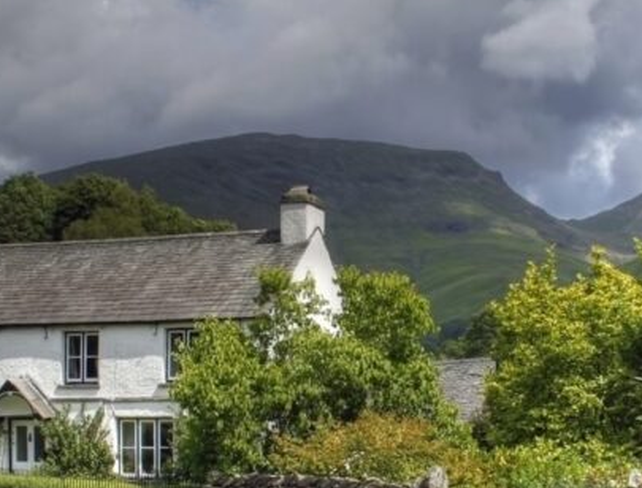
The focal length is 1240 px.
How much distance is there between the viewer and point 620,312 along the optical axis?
28.5 metres

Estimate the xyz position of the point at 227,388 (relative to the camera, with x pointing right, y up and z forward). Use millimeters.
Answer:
(-1748, -2710, 23034)

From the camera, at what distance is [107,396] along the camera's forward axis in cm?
3761

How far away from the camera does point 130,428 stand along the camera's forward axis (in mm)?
37559

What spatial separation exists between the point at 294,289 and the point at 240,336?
6.09 feet

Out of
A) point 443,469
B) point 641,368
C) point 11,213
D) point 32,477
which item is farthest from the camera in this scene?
point 11,213

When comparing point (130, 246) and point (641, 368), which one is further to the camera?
point (130, 246)

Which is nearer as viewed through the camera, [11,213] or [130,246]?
[130,246]

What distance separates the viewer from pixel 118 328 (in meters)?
37.9

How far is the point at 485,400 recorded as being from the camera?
33.9 meters

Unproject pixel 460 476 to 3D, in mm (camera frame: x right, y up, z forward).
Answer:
(2167, -3601, 19004)

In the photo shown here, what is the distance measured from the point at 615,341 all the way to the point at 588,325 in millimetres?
4044

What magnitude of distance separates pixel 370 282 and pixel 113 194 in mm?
50461

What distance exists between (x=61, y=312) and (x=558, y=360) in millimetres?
16609

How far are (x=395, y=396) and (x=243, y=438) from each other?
307cm

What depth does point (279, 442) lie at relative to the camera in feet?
70.8

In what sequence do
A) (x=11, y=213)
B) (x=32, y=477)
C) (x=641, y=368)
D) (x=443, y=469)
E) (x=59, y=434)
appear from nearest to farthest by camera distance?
(x=443, y=469) < (x=641, y=368) < (x=32, y=477) < (x=59, y=434) < (x=11, y=213)

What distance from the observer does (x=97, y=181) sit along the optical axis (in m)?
75.7

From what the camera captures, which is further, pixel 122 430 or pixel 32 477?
pixel 122 430

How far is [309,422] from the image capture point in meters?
23.1

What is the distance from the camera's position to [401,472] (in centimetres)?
1937

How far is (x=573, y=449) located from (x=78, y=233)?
173 ft

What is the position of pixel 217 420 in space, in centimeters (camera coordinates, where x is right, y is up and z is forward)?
(-192, -329, 2291)
